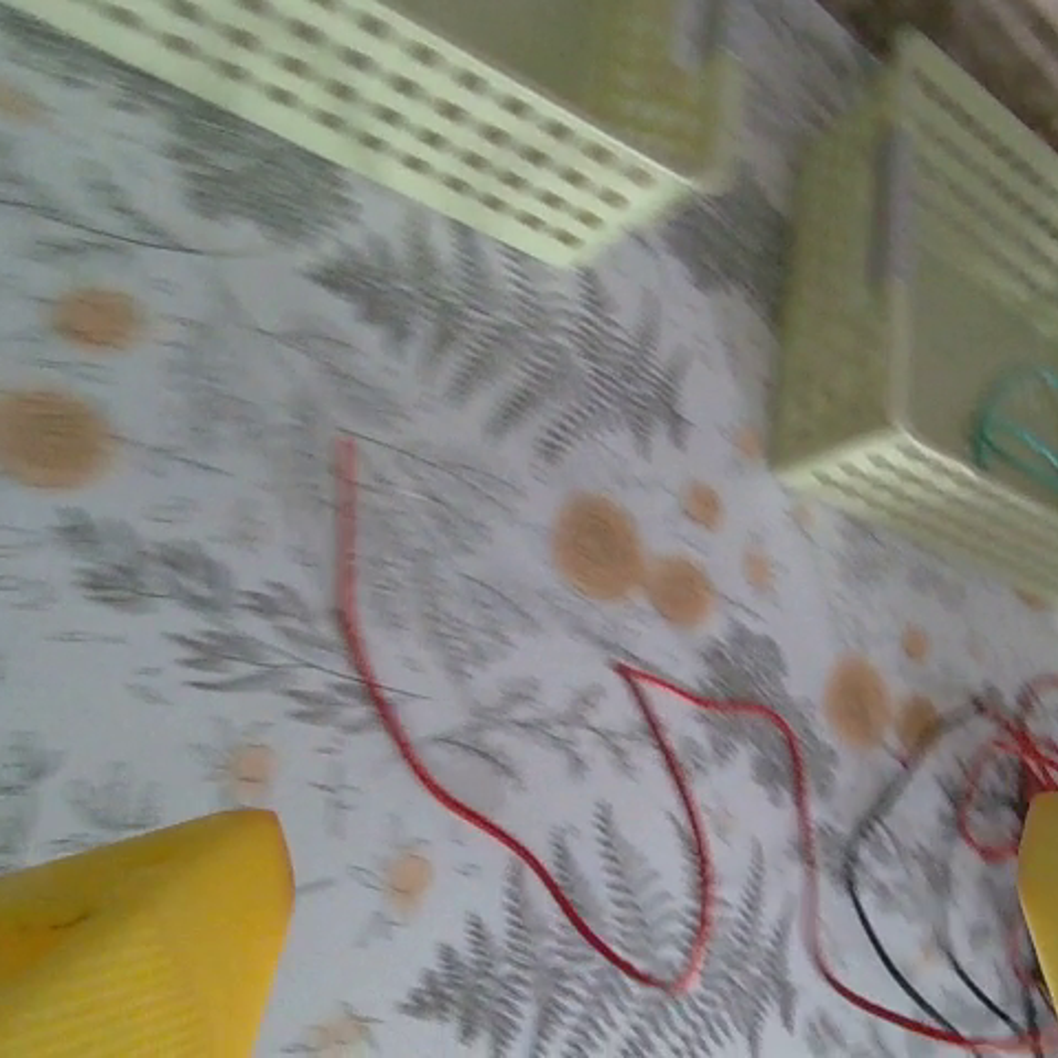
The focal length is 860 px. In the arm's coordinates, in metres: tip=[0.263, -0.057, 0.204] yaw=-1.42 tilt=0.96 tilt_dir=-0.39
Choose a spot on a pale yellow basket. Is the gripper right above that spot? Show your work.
Pale yellow basket: at (549, 122)
Going straight down, the gripper lands at: (258, 832)
Offset right in the picture ≈ 0.041 m
Offset up in the picture ≈ 0.205 m
Picture right, in the arm's axes = (cos(yaw), sin(yaw)) = (cos(-1.42), sin(-1.42)) = (0.150, -0.989)
Picture up, in the arm's axes = (-sin(yaw), cos(yaw)) = (0.989, 0.150)
Move = offset right × picture right + offset up × picture up = 0.041 × (0.150, -0.989) + 0.205 × (0.989, 0.150) = (0.209, -0.010) m
Target = tip + move = (0.263, -0.057) + (0.209, -0.010) = (0.472, -0.067) m
Length of the move = √(0.209² + (-0.010)²) = 0.209 m
Lined up (within 0.02 m)? 0.209 ≥ 0.02, so no
